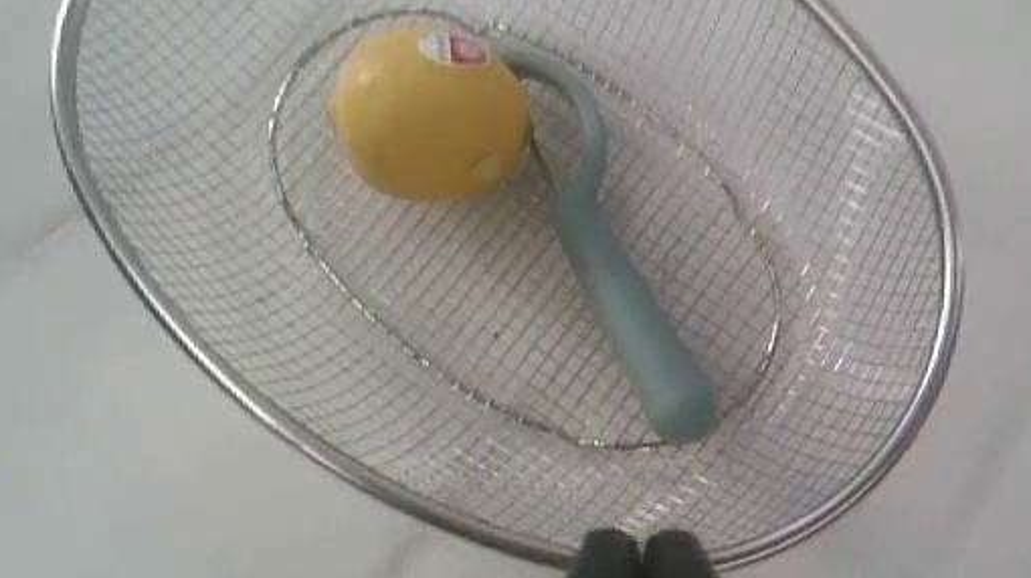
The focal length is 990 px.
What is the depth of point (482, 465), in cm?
35.4
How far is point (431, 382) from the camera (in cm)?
36.2
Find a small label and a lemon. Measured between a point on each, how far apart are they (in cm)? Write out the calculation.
Small label: at (449, 47), depth ≈ 30.9 cm
Lemon: at (431, 118), depth ≈ 30.8 cm
Offset in the image plane ≈ 2.3 cm
Depth offset = 30.9 - 30.8 = 0.1 cm
Total distance = √(offset in the image plane² + depth offset²) = √(2.3² + 0.1²) = 2.3 cm
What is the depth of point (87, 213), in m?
0.307
